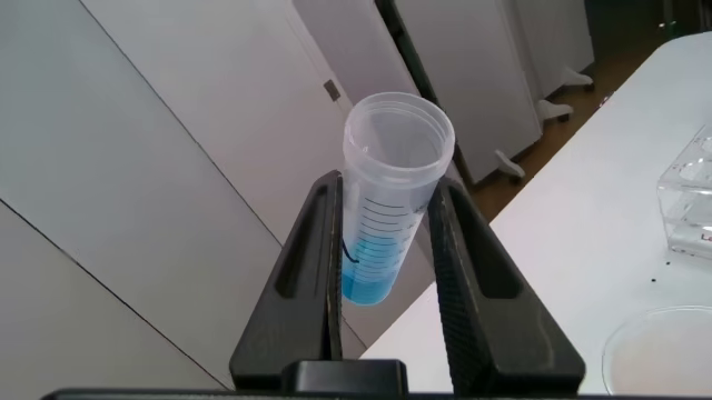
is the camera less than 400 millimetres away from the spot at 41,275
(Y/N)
N
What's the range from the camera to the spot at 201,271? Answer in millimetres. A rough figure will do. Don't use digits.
One thousand two millimetres
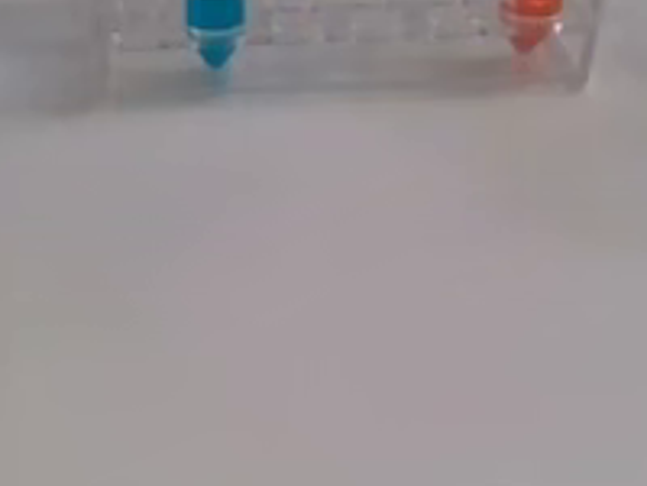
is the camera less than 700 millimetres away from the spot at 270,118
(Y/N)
Y
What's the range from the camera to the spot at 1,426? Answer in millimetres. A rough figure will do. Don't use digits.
Three hundred twenty-six millimetres
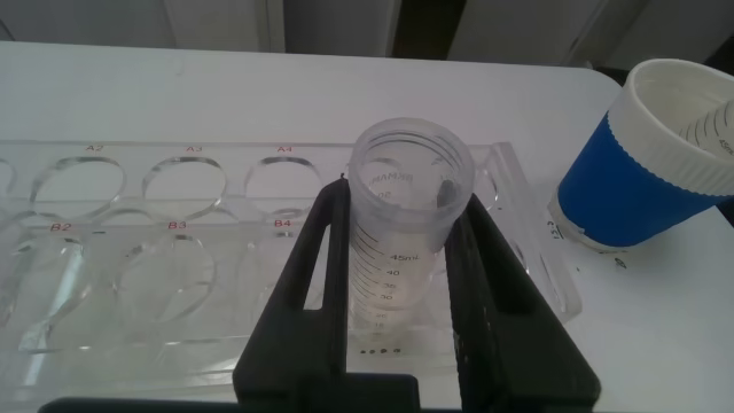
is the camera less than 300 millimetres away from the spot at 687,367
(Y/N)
Y
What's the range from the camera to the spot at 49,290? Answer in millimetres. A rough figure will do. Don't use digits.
One hundred sixty-three millimetres
